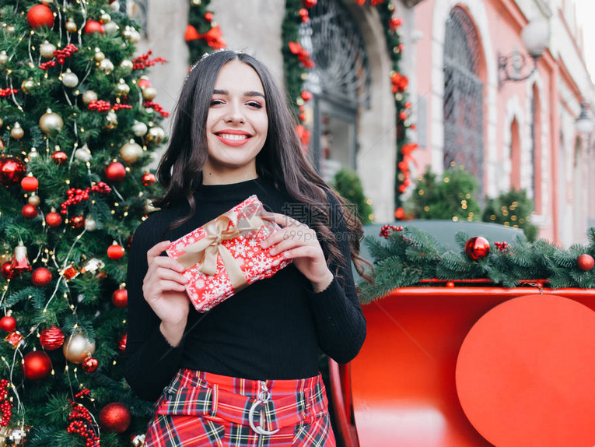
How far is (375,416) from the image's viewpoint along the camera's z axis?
6.20 feet

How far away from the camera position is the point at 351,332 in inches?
49.8

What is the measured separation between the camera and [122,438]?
2.05 meters

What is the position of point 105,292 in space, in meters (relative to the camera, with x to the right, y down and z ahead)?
(-0.83, 0.30, 2.16)

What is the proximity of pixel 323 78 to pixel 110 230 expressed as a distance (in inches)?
193

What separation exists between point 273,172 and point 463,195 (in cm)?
454

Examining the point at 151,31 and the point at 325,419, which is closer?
the point at 325,419

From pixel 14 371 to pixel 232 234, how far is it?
4.61 ft

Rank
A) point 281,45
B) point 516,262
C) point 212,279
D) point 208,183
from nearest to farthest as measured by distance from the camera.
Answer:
point 212,279 < point 208,183 < point 516,262 < point 281,45

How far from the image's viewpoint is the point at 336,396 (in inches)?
77.6

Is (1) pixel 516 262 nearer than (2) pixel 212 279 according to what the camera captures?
No

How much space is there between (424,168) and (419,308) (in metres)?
6.23

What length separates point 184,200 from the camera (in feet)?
4.59

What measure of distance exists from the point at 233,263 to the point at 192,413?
37cm

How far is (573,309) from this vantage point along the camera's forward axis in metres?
1.70

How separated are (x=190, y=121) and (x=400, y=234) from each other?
910 millimetres

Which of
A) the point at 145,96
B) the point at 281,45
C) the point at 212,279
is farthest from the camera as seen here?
the point at 281,45

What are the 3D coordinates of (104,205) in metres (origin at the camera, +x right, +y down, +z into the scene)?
(-0.80, -0.07, 2.08)

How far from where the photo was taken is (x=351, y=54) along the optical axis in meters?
6.92

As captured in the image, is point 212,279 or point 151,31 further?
point 151,31

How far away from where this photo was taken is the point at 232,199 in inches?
53.4

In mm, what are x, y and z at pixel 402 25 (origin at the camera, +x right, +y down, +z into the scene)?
(1531, -2886, 7279)

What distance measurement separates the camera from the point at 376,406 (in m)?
1.91
